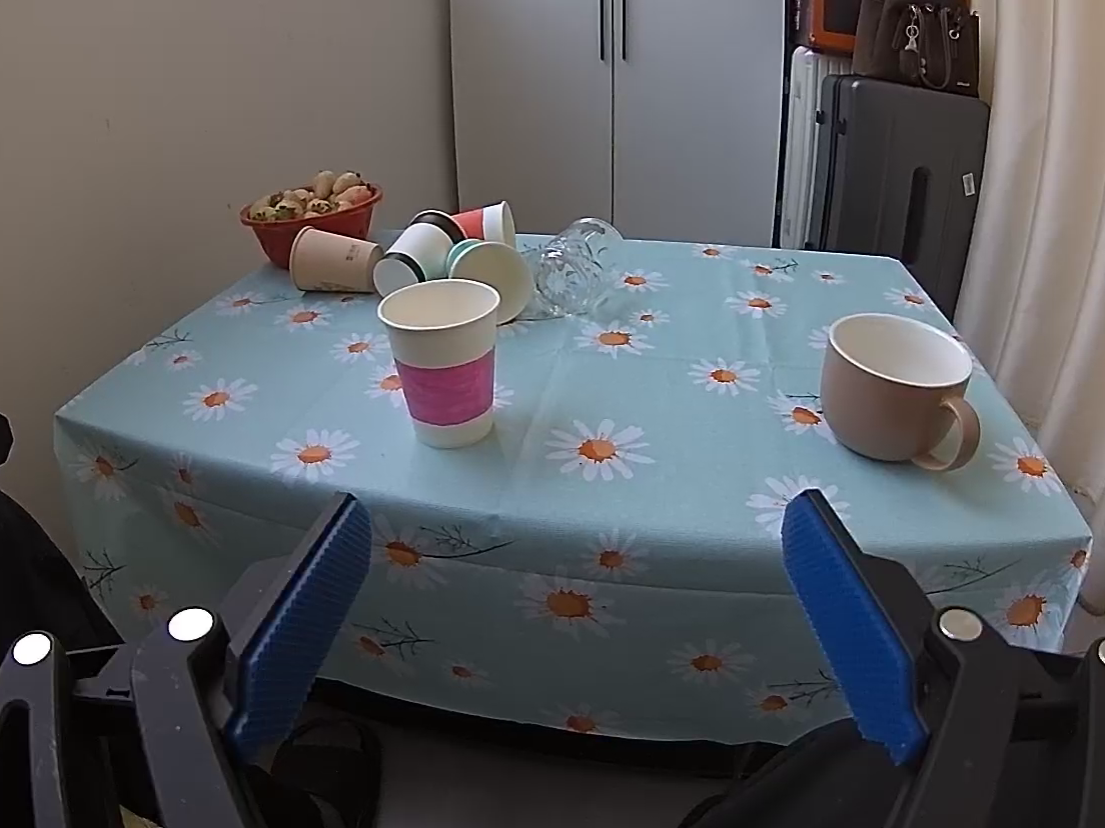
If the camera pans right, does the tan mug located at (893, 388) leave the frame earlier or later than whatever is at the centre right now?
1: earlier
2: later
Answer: 2: later
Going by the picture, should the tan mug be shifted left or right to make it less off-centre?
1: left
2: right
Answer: 1: left
